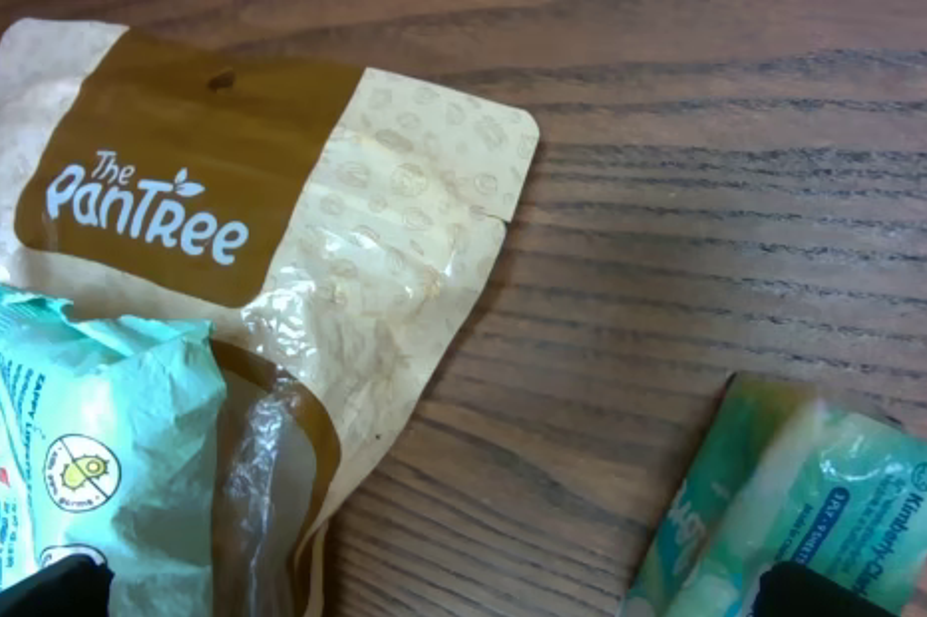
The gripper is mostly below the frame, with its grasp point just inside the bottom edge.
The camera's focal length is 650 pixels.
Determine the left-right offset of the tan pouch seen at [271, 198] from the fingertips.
Should be 39 millimeters to the left.
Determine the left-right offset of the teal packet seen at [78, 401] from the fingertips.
Should be 59 millimeters to the left.
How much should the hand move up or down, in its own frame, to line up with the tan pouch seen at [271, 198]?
Move the gripper 44 millimeters up.
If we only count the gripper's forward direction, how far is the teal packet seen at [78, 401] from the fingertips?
Roughly 17 millimeters ahead of the tips.
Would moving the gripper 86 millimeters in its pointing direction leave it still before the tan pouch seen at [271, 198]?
No
